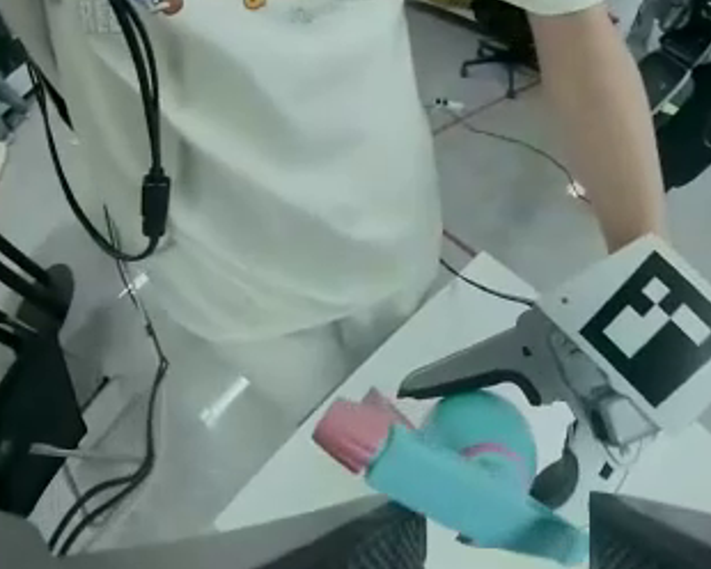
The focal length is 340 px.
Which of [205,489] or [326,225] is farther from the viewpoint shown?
[205,489]

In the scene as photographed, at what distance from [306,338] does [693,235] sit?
2.075 m

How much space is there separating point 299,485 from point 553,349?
42.6 centimetres

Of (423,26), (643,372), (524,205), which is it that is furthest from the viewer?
(423,26)

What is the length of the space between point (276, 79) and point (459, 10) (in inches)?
126.68

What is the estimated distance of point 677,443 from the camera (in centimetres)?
33.2

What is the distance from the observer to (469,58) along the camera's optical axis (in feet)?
7.579

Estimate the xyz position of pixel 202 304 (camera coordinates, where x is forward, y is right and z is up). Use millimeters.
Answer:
(389, -162, -18)

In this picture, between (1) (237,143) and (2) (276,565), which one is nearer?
(2) (276,565)

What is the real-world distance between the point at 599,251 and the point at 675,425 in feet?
5.401

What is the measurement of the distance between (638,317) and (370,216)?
0.273 meters

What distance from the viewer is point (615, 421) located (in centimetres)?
11.3

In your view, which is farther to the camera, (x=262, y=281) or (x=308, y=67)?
(x=262, y=281)

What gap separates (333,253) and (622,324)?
11.26 inches

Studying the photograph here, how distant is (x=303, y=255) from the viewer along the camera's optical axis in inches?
14.03

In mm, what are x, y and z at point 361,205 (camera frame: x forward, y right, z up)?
(336, 3, 73)

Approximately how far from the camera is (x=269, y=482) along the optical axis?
0.465m

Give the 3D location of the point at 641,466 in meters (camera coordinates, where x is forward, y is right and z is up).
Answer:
(0.337, 0.392, -0.268)

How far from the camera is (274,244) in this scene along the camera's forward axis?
0.338 meters

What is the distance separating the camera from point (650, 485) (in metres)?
0.320

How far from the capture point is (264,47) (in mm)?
230

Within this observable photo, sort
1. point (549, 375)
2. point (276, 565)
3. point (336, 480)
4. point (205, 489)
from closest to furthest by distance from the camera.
point (276, 565)
point (549, 375)
point (336, 480)
point (205, 489)

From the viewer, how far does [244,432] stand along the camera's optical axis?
1363mm
